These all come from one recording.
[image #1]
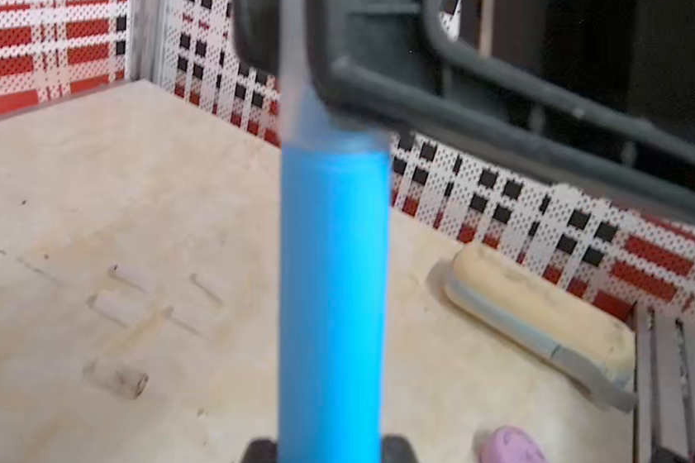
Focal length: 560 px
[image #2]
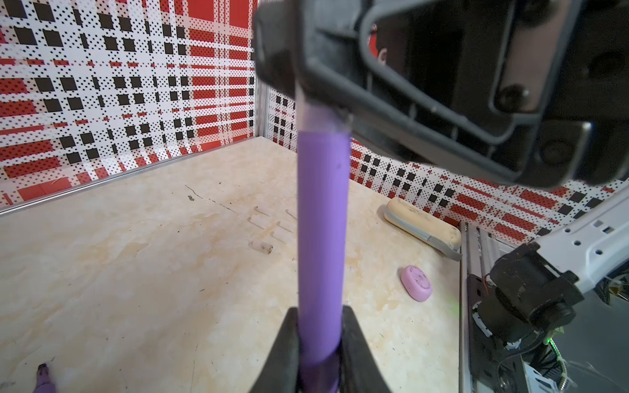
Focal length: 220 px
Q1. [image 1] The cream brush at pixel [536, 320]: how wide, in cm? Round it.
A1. Maybe 7 centimetres.

